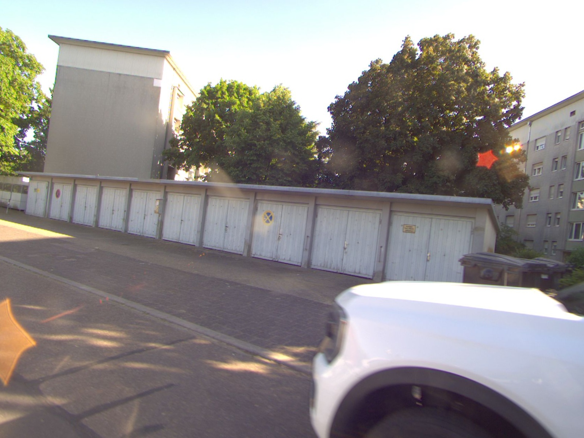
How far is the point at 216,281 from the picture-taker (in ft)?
27.8

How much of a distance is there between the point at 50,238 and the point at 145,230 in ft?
18.4

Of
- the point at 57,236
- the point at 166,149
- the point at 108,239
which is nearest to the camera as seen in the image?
the point at 57,236

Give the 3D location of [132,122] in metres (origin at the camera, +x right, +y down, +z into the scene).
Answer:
(-15.89, -9.17, 36.54)

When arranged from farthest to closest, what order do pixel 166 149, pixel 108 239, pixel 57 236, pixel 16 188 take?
pixel 166 149 → pixel 16 188 → pixel 108 239 → pixel 57 236

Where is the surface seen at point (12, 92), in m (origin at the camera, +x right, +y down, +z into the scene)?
(-18.97, -8.25, 25.19)

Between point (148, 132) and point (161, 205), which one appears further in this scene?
point (148, 132)

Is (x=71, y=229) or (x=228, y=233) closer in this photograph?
(x=228, y=233)

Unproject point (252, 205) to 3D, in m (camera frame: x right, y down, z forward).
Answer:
(-1.63, -0.51, 14.80)

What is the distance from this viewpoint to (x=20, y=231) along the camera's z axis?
14385 mm

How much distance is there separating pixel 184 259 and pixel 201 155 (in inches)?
1090

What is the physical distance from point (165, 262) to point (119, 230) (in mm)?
10933

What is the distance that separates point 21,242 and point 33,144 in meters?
50.3

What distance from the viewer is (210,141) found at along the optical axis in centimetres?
3248

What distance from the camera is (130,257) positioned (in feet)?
35.5

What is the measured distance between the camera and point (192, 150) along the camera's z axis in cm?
3166

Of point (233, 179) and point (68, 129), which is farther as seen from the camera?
point (68, 129)

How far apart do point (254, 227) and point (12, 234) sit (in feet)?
28.7

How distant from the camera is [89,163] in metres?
36.5

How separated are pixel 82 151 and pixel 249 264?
3163 cm

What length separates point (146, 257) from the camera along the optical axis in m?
11.3

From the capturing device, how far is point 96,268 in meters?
8.71

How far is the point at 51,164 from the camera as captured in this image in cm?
3654
